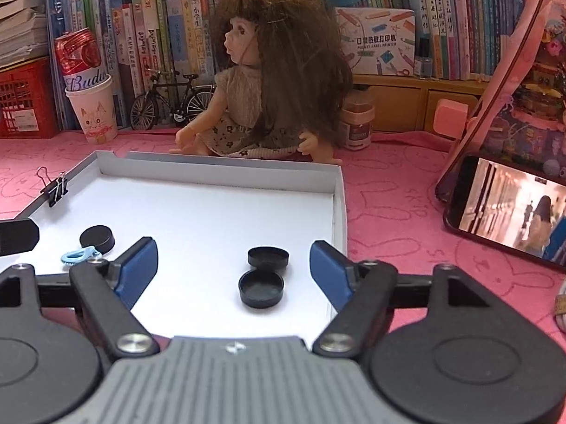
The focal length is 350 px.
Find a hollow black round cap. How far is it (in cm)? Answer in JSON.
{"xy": [260, 289], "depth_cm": 24.6}
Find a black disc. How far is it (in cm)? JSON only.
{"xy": [263, 257], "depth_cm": 27.0}
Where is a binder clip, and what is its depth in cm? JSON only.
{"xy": [56, 188], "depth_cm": 34.4}
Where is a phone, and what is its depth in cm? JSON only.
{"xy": [531, 216], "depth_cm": 23.4}
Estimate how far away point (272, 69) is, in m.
0.38
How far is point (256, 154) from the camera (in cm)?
43.4
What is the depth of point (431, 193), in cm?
34.8
